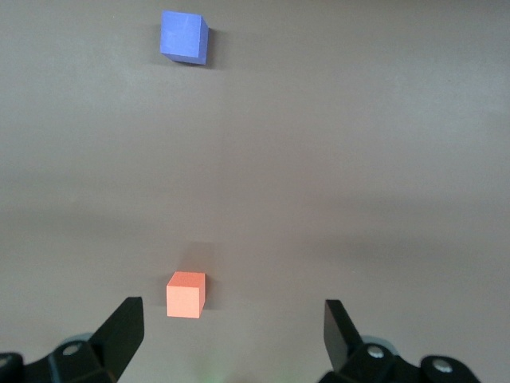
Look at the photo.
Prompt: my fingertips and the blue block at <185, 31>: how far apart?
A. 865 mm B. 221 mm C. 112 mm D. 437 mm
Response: D.

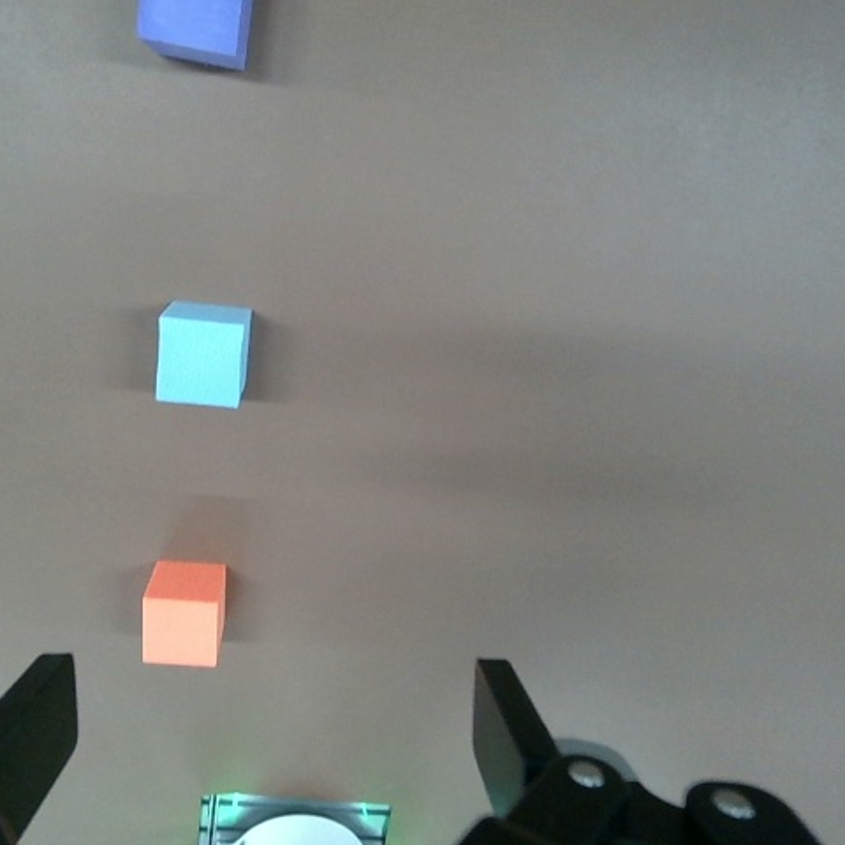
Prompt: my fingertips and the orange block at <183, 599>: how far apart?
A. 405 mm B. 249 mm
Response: A.

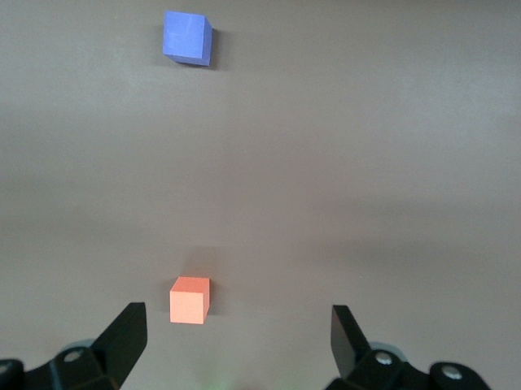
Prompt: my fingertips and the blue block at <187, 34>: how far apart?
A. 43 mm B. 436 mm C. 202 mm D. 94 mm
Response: B.

